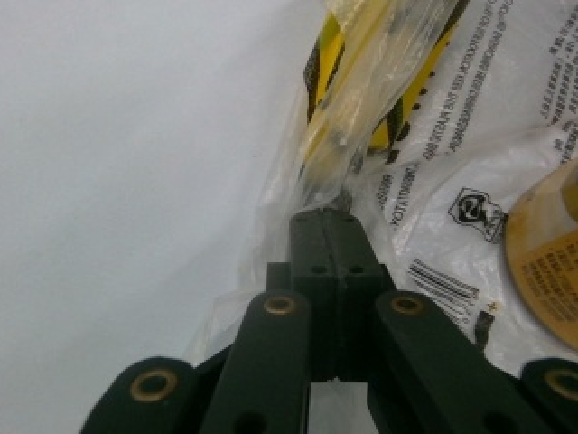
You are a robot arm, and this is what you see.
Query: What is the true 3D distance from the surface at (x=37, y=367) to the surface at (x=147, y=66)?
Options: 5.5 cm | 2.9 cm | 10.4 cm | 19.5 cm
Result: 10.4 cm
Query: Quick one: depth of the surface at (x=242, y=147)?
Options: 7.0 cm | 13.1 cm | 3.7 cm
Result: 13.1 cm
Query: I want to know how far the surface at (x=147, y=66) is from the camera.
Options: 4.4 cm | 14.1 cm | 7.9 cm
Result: 14.1 cm
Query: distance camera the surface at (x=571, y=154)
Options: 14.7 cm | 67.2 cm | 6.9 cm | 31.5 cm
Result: 14.7 cm
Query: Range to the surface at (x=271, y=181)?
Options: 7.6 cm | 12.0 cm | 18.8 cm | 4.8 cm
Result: 12.0 cm
